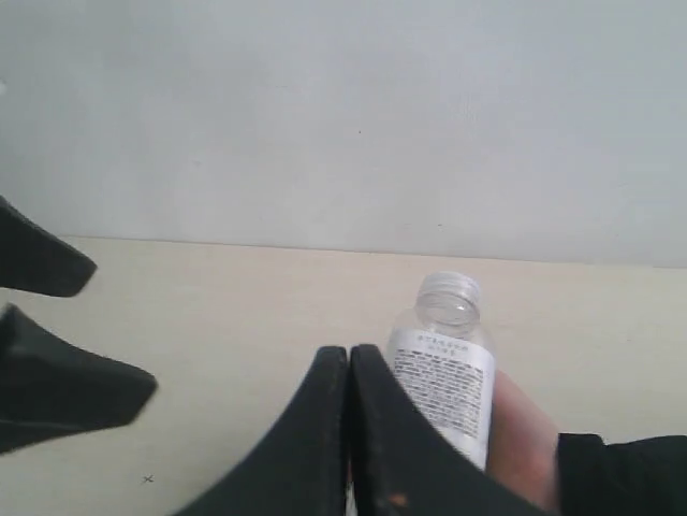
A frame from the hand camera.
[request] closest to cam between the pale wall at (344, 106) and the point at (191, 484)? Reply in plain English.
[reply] The point at (191, 484) sits closer.
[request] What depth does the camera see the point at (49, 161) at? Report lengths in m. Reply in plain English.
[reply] About 0.806 m.
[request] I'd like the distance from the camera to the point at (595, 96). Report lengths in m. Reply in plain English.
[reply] 0.545 m or so.
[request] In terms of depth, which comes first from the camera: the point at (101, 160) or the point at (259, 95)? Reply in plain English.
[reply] The point at (259, 95).
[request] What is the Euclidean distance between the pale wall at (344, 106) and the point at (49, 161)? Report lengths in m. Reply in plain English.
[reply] It comes to 0.479 m.
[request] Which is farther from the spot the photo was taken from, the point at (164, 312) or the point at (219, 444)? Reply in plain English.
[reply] Probably the point at (164, 312).
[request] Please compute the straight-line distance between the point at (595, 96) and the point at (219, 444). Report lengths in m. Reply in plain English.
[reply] 0.489 m
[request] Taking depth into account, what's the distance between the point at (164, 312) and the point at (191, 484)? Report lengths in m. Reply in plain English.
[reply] 0.261 m
